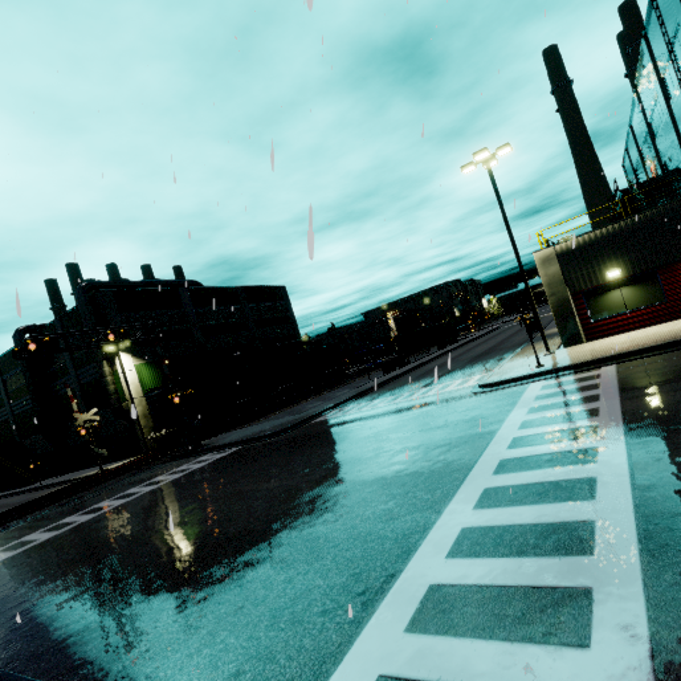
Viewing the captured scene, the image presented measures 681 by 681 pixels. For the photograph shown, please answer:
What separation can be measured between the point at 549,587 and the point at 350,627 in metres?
2.31

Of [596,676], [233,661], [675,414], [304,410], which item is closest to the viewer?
[596,676]

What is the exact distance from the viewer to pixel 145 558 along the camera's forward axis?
1012 centimetres

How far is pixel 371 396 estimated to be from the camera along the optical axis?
28.6 metres

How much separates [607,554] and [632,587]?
2.07ft

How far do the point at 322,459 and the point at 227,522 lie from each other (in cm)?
432

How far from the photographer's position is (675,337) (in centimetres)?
1408

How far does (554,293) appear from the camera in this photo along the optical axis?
1992 cm

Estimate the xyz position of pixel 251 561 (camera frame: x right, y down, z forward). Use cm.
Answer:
(-162, 409, 789)

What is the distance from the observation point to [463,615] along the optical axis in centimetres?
449

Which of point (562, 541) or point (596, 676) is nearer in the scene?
point (596, 676)

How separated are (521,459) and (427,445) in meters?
3.61

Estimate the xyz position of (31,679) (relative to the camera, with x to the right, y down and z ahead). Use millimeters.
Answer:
(-4321, 4777, 6201)

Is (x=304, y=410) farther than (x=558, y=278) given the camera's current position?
Yes

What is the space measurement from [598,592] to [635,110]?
1629 inches

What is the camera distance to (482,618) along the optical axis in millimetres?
4344

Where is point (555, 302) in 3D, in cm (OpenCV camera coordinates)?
(1049, -177, 1994)

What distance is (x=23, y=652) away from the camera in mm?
7319

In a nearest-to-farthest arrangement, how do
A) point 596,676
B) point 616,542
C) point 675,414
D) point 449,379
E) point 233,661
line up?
1. point 596,676
2. point 616,542
3. point 233,661
4. point 675,414
5. point 449,379

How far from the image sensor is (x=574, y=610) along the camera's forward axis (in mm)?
4007

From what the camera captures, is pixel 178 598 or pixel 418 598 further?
pixel 178 598

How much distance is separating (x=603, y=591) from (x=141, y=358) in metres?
41.4

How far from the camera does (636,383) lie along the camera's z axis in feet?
36.1
